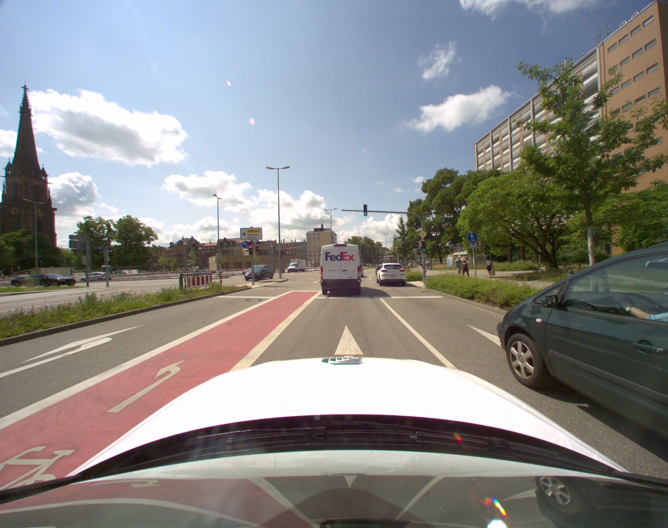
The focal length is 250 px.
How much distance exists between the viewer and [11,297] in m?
14.2

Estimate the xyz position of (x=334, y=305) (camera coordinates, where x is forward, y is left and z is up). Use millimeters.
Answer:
(9296, 158, -1582)

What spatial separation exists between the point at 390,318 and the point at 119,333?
258 inches

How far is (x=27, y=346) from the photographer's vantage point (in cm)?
473

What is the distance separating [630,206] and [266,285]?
72.0 ft

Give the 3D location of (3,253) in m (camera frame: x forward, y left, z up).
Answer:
(74.27, 99.59, 2.60)

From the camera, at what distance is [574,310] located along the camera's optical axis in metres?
2.43

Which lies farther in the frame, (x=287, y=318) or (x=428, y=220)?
(x=428, y=220)

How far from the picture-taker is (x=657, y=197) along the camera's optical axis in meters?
12.5

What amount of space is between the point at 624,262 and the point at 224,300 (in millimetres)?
11733

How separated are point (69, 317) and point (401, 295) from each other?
11.3m

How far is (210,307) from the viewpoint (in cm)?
913

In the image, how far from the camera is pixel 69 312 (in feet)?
21.3

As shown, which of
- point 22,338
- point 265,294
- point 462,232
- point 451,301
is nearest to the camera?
point 22,338

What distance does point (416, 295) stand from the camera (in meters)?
11.9

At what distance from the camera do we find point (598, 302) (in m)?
2.43

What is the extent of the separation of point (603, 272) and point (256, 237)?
19.8 metres

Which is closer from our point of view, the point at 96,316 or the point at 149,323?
the point at 149,323

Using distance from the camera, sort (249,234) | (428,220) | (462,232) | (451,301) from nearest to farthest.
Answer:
1. (451,301)
2. (462,232)
3. (249,234)
4. (428,220)

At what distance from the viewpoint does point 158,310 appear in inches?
338

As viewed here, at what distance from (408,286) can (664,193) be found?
13.3 meters

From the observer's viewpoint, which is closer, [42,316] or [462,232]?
[42,316]

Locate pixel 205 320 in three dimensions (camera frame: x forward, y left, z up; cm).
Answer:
(704, 376, -160)
